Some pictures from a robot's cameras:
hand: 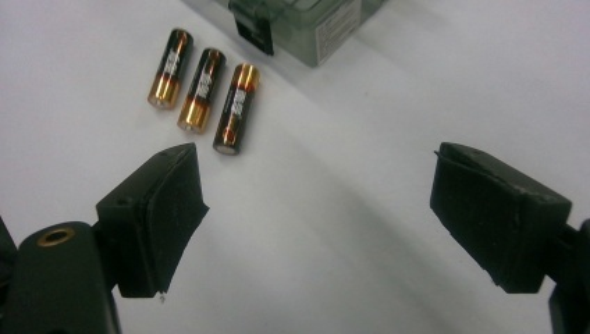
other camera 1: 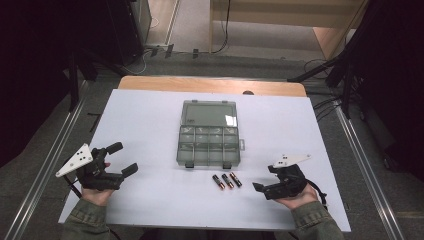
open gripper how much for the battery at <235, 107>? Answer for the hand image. 0.011 meters
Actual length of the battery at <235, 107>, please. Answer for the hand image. 0.051 meters
